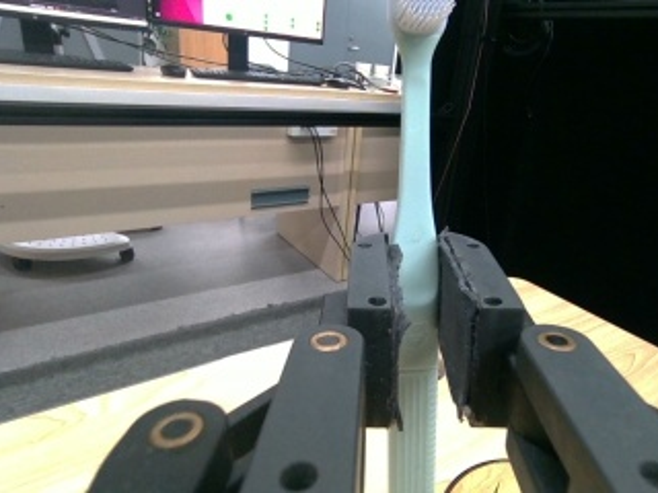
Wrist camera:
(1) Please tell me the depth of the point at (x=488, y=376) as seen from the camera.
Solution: Around 78 mm.
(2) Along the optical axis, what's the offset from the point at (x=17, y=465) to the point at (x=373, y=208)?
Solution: Around 1566 mm.
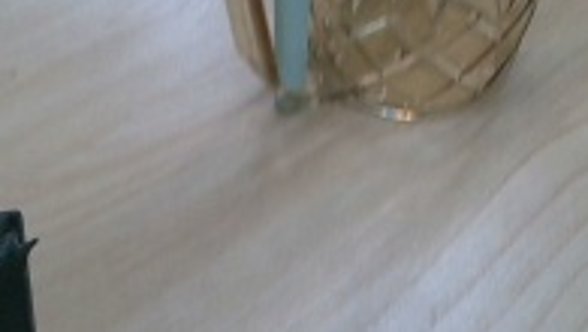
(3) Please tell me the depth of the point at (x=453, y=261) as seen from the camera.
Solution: Around 180 mm.
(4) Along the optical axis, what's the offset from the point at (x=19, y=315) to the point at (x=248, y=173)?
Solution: Around 117 mm.
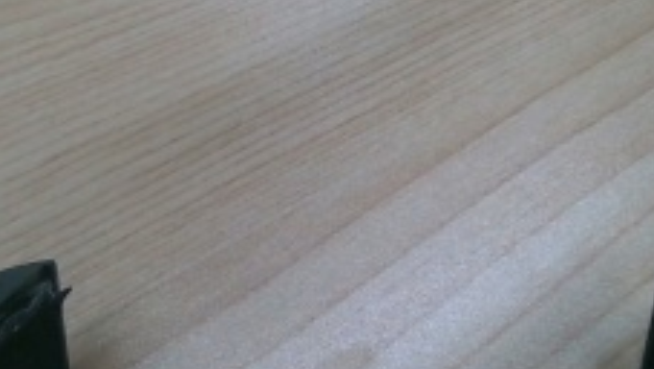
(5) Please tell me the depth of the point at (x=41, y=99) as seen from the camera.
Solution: Around 126 mm.
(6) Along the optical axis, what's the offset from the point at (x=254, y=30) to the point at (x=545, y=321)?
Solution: Around -34 mm.
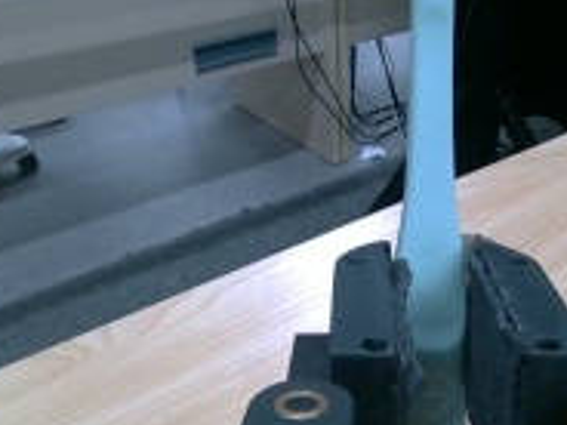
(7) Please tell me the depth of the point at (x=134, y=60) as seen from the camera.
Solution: Around 1454 mm.
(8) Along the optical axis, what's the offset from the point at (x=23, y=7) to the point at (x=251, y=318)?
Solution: Around -882 mm.
